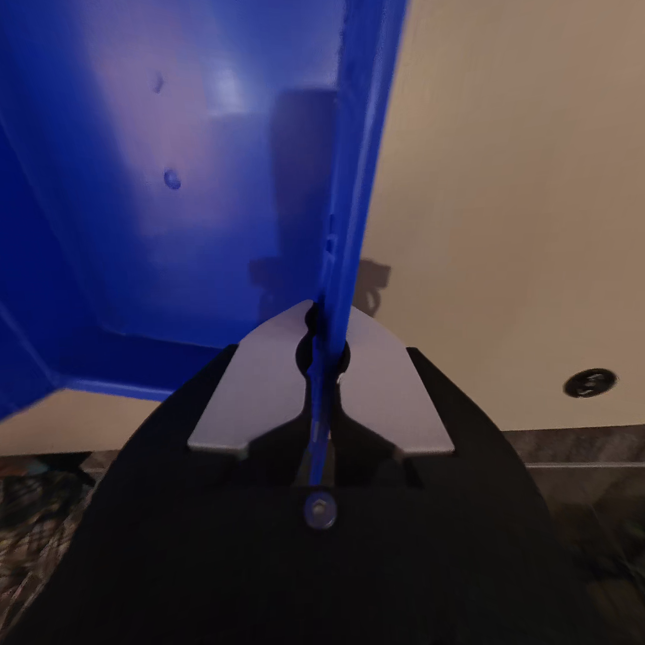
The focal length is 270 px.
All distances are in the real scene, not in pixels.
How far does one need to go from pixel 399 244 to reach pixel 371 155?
115mm

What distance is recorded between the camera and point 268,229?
168 mm

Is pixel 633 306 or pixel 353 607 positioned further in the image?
pixel 633 306

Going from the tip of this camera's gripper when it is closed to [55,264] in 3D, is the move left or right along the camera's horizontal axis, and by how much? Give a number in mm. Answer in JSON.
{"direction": "left", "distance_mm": 183}

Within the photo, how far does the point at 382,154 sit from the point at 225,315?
0.150m

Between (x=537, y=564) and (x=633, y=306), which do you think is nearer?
(x=537, y=564)

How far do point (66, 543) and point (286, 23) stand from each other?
2.384ft

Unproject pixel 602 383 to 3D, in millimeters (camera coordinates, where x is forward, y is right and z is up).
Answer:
(222, 229, -50)

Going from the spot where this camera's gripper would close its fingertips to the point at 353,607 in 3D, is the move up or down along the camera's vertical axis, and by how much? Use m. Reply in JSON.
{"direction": "down", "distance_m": 0.050}

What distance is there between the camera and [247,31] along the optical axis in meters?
0.119

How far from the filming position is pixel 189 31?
0.400 feet

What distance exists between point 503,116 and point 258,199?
0.429 feet

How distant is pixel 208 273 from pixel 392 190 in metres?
0.131

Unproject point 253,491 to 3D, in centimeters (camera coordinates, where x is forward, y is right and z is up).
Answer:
(5.1, -1.3, -3.2)

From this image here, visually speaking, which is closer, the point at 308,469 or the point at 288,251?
the point at 288,251

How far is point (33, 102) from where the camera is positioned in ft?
0.471

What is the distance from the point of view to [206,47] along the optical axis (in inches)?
4.89

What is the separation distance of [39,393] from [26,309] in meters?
0.059

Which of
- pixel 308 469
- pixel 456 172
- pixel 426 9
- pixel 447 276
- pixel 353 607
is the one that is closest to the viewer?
pixel 353 607

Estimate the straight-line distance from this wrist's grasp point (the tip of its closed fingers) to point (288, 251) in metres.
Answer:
0.053

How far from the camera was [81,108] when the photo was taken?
143 millimetres

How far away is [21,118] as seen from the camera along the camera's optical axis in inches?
5.83

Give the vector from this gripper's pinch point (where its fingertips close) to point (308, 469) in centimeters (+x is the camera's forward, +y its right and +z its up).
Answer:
(22.9, -2.0, -21.2)

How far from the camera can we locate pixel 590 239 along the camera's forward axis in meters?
0.159

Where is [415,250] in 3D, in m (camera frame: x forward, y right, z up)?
(0.173, 0.059, 0.046)

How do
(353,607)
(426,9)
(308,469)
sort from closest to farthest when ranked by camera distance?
(353,607), (426,9), (308,469)

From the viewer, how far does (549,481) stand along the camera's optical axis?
5.447 ft
